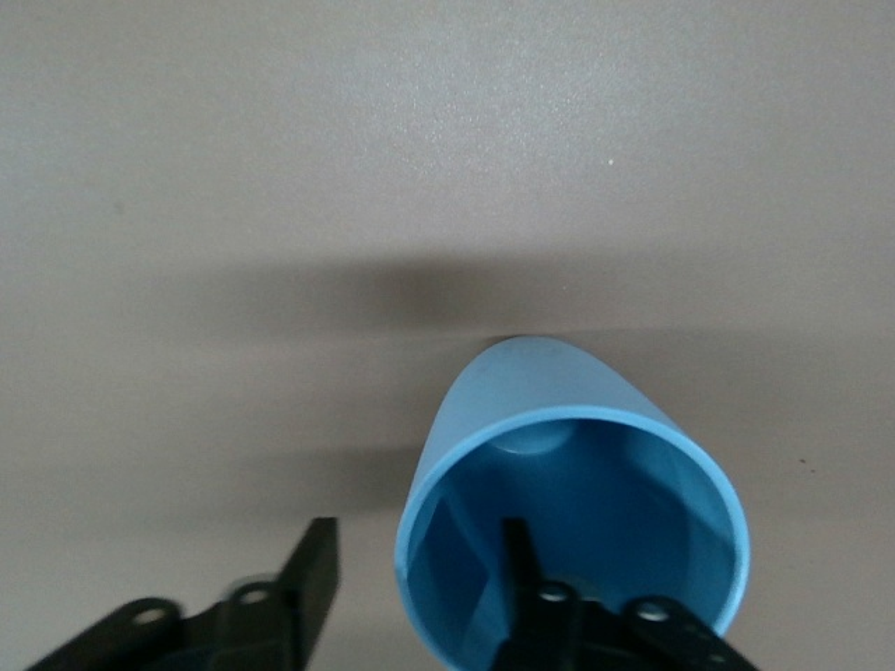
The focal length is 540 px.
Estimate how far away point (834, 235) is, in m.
0.197
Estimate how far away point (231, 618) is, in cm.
10.7
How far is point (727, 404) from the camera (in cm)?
21.8
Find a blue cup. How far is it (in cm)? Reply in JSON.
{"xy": [541, 436], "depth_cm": 22.4}
